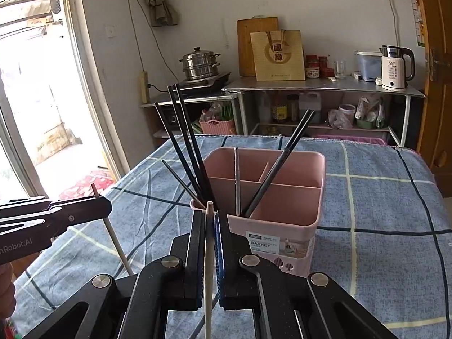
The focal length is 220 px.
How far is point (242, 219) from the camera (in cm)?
21.9
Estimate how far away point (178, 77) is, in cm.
179.5
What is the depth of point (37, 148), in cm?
296.2
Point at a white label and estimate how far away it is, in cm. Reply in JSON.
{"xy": [261, 242], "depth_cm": 22.7}
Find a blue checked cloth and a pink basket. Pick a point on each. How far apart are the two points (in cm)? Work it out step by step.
Blue checked cloth: pixel (387, 242), depth ≈ 23.0 cm
Pink basket: pixel (213, 127), depth ≈ 138.8 cm
Difference in the image plane ≈ 40.8 cm
Depth difference = 138.8 - 23.0 = 115.8 cm
Distance = √(difference in the image plane² + depth difference²) = √(40.8² + 115.8²) = 122.8 cm
